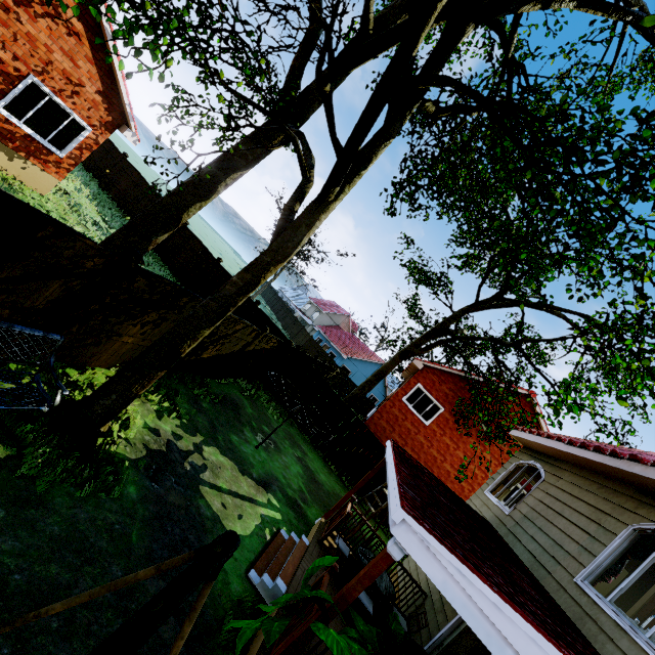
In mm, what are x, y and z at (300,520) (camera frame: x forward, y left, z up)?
(8688, 719, -5117)

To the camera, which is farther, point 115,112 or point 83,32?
point 115,112

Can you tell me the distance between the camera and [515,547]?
7.14m

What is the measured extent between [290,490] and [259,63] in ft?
32.3

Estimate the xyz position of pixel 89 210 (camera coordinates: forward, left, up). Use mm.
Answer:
(14156, 10285, 5065)

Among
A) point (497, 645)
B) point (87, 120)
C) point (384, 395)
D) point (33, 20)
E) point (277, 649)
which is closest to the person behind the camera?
point (497, 645)

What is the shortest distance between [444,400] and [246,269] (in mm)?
16747

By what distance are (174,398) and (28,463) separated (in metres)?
3.85

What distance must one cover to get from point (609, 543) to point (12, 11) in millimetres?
17135

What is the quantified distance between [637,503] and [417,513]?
4.73 m

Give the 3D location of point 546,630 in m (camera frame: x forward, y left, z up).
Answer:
(3.49, -2.33, -3.24)

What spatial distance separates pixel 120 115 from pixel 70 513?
1263cm

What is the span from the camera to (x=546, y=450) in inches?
354

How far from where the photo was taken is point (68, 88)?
32.3 ft

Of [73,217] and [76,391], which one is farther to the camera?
[73,217]

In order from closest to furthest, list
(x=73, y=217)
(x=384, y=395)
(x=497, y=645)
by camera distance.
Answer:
(x=497, y=645), (x=73, y=217), (x=384, y=395)

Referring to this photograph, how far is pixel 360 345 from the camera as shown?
4753cm

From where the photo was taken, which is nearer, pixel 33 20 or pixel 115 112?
pixel 33 20

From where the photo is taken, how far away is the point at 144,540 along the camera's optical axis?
4.65 m

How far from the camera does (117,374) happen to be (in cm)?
510

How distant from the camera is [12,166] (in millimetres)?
10289

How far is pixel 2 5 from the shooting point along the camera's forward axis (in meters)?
7.95

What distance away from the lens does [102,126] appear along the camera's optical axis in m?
11.2
